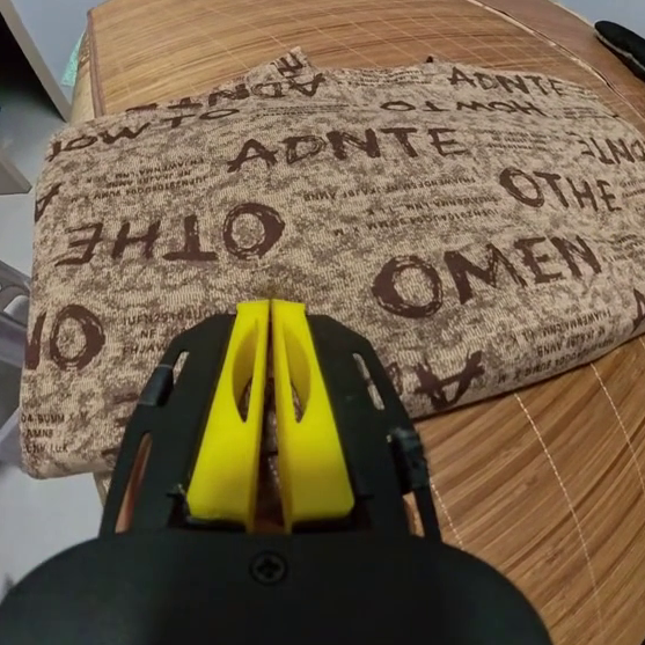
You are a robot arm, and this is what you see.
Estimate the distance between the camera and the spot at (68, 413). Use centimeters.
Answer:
15.8 centimetres.
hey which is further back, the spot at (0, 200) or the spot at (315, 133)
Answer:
The spot at (0, 200).
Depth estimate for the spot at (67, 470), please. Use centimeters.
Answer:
14.9 centimetres.
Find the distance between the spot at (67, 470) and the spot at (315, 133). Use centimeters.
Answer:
31.1 centimetres.
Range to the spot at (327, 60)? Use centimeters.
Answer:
34.8 centimetres.
